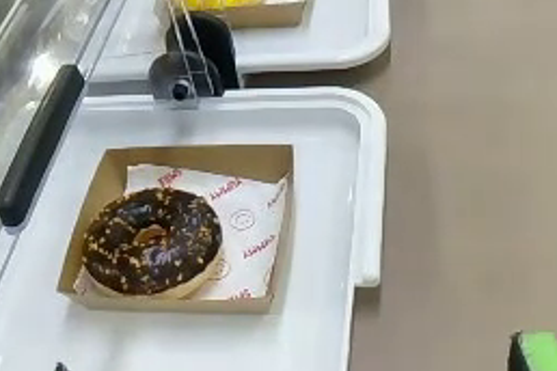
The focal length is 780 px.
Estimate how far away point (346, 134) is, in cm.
57.0
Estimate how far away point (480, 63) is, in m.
0.624
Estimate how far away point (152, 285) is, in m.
0.484
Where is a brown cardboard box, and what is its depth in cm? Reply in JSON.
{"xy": [242, 162], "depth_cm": 55.9}
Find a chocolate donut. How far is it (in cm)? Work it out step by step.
Position in the image: (152, 244)
Edges: (85, 242), (221, 242)
Apparent span = 221 − 85 = 136 px
True span ≈ 9.0 cm
Distance from the camera = focal length × true span / apparent span = 780 × 9.0 / 136 = 51.6 cm
